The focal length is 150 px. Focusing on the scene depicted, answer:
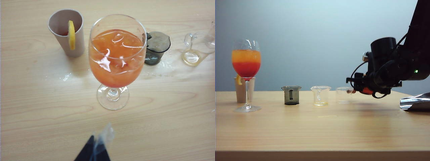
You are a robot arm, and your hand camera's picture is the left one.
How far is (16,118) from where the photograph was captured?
32.5cm

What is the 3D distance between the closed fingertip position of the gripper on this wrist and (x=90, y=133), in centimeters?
23.3

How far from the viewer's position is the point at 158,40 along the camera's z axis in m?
0.351

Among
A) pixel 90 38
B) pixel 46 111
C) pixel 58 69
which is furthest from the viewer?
pixel 58 69

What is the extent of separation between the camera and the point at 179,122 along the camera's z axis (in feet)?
1.070

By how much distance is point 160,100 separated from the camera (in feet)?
1.134

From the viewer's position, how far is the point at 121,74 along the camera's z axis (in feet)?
0.603

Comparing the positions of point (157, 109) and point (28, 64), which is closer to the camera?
point (157, 109)

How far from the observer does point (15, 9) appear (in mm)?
456

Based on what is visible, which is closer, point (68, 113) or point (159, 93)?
point (68, 113)

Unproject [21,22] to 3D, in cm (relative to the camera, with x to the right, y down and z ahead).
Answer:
(-25.2, -16.7, 43.6)

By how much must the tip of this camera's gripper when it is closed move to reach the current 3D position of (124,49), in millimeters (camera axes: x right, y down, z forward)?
(28, -78, 98)

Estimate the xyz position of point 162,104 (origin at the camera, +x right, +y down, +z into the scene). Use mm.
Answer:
(117, 53, 342)

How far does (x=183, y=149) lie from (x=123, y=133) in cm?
12.1

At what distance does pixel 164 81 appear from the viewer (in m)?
0.366

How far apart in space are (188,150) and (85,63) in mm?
295

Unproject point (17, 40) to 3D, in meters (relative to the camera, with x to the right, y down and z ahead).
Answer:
(-0.248, -0.106, 0.408)

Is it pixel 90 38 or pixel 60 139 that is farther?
pixel 60 139

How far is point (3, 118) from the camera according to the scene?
0.325 metres

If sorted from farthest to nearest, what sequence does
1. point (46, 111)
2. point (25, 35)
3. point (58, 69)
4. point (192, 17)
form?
point (192, 17), point (25, 35), point (58, 69), point (46, 111)

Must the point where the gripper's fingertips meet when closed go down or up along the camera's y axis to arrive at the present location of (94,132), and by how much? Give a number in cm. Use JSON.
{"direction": "down", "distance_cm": 6.9}

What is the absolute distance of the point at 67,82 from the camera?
0.361 meters

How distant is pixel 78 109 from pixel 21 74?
165 millimetres

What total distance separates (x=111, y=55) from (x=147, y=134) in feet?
0.672

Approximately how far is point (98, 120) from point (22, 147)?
158 mm

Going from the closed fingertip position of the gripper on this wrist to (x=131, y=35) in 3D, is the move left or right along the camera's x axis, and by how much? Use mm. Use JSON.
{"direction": "right", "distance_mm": 37}

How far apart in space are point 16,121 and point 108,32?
27.5cm
